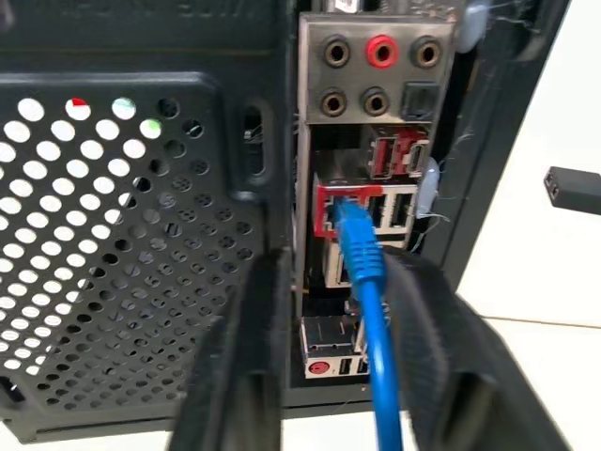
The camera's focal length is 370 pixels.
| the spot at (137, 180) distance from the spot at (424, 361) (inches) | 3 |
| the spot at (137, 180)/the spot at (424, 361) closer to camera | spot at (424, 361) |
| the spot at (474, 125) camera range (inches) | 4 |
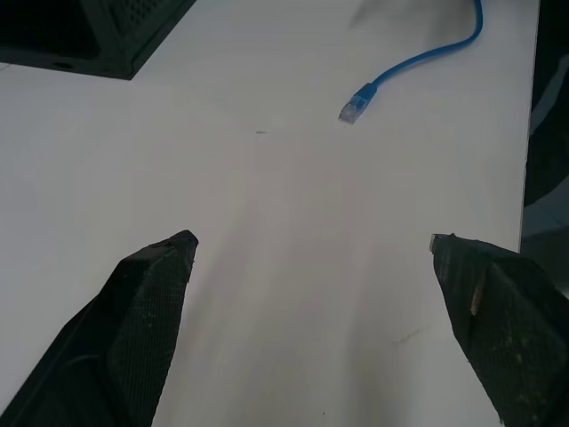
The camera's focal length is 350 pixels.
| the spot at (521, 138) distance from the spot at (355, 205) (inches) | 5 |
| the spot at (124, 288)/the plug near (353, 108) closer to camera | spot at (124, 288) |
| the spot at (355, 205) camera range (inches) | 8 |
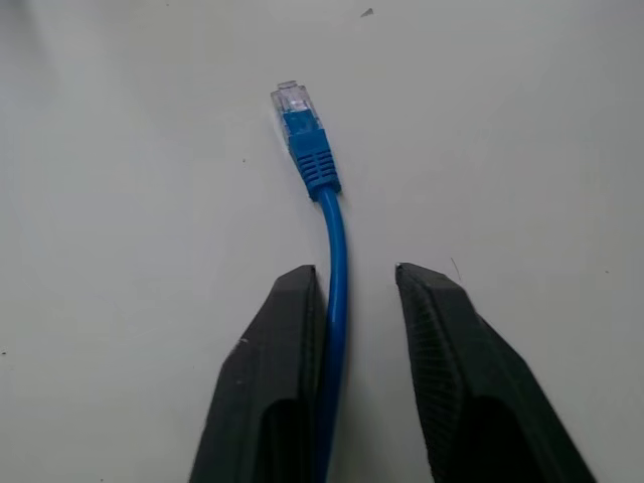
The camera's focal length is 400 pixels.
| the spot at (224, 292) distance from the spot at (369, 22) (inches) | 5 |
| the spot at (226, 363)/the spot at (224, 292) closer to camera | spot at (226, 363) |
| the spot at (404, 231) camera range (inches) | 4 |
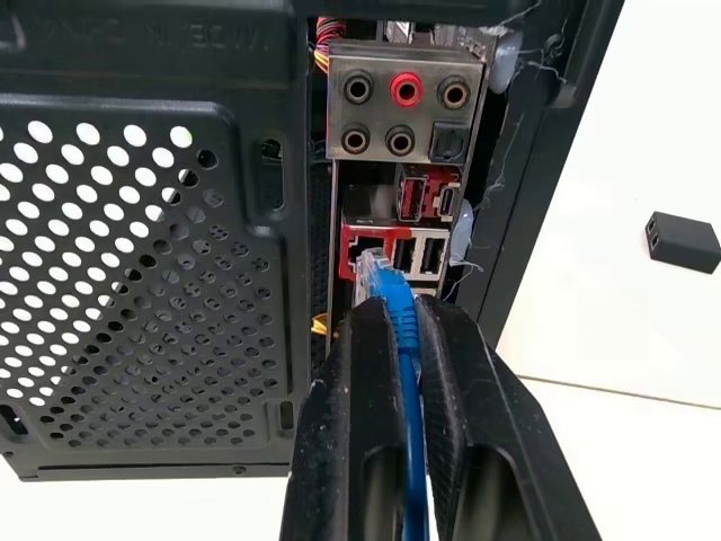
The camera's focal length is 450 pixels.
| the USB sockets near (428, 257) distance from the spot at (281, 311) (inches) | 2 |
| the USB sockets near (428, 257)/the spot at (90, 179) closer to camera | spot at (90, 179) |
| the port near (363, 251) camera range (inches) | 5 |
